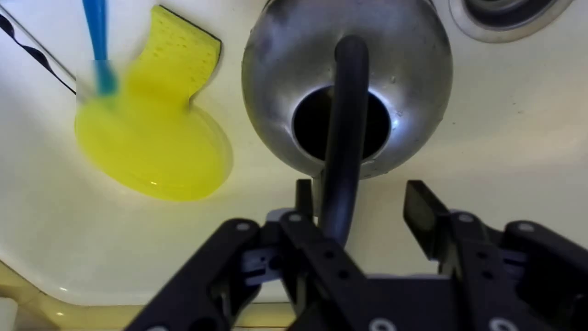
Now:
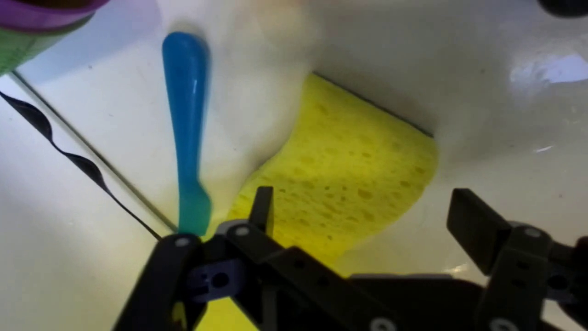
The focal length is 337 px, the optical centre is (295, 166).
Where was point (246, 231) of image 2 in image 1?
on the gripper
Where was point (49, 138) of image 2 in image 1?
[13, 36]
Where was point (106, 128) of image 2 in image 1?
[49, 32]
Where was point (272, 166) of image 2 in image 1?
[143, 52]
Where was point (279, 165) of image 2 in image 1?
[146, 52]
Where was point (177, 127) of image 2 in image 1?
[92, 32]
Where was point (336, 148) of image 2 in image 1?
[170, 42]
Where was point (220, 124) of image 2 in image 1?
[116, 31]
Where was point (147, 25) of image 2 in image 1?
out of view
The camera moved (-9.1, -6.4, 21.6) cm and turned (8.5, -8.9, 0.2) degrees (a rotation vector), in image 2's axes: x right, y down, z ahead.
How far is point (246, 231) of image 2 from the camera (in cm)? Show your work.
In image 1: it moves with the camera, so can't triangulate
Estimated depth ≈ 11.7 cm
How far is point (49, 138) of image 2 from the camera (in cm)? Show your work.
In image 1: (13, 36)
Lens distortion: small
Without the rotation = (13, 36) rotated by (-8.5, 8.9, -0.2) degrees = (101, 102)
Parallax in x = 101 - 49 = 52 px
Pixels from centre = 101 - 295 = -194 px
Depth = (focal length * move right - pixels from centre * move ahead) / parallax = (337 * (-9.1) - (-194) * 21.6) / 52 = (-3066.7 - (-4190.4)) / 52 = 1123.7 / 52 = 21.6 cm
